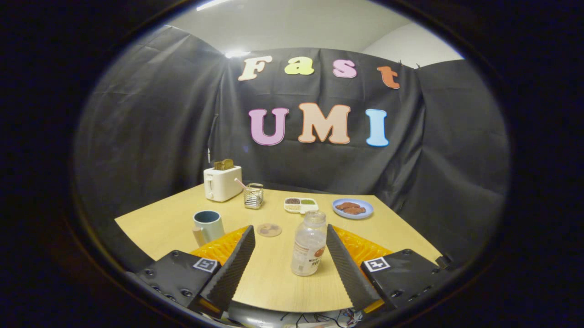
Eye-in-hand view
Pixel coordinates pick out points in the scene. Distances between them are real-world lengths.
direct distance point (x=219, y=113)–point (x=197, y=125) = 9 inches
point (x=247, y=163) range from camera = 42 inches
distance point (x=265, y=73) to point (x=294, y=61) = 11 inches
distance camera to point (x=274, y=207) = 24 inches
